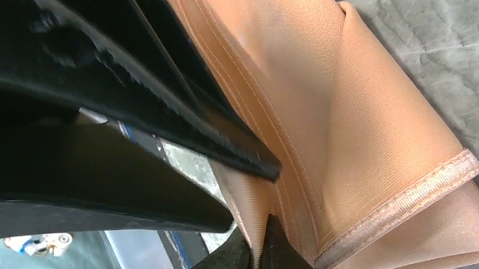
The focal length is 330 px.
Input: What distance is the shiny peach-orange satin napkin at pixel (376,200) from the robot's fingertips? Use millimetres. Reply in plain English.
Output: Straight-line range from the fingertips to the shiny peach-orange satin napkin: 58 millimetres.
